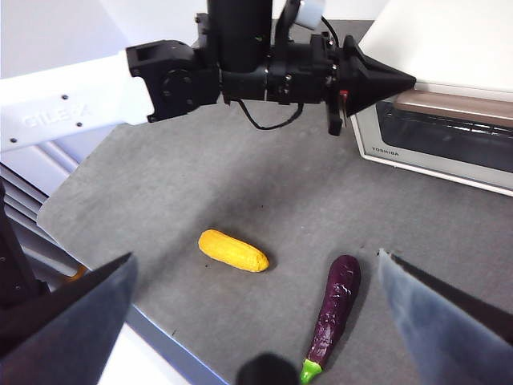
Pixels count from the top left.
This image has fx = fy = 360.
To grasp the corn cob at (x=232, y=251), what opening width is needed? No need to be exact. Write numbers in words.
four centimetres

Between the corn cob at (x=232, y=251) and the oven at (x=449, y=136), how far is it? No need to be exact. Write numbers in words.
thirty-four centimetres

